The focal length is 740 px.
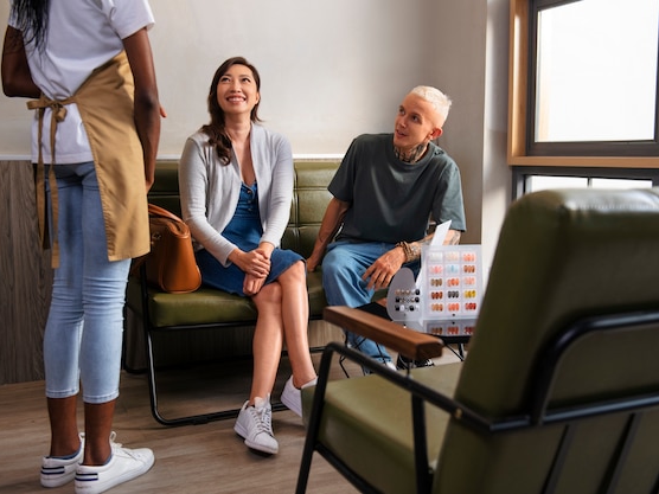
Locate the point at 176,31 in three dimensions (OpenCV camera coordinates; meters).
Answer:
(-0.73, -1.02, 3.51)

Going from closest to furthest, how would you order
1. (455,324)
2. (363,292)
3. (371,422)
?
(371,422), (455,324), (363,292)

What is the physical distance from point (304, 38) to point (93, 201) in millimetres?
2027

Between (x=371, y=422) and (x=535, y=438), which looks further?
(x=371, y=422)

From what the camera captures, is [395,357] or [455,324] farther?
[395,357]

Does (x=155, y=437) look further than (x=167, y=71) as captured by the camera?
No

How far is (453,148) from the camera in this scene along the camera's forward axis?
13.3 ft

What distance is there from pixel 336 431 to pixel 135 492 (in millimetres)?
923

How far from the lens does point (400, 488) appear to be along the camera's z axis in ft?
4.52

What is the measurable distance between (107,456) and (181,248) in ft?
2.76

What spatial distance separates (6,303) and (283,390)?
1308 mm

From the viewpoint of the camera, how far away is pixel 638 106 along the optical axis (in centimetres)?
322

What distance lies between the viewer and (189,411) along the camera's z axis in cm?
295

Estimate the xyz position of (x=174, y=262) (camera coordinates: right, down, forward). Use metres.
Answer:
(-0.59, 0.06, 2.82)

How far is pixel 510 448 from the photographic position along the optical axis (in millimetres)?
1208

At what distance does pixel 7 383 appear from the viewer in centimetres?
329

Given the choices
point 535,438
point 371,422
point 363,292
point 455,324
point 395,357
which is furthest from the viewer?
point 395,357

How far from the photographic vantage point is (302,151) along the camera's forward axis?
12.7 ft

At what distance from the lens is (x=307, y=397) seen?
1748 mm

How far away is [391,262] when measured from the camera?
3016mm

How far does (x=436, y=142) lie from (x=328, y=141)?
666 millimetres

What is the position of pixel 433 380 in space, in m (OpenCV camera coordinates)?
(0.24, 0.31, 1.74)

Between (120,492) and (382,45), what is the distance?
8.86 ft
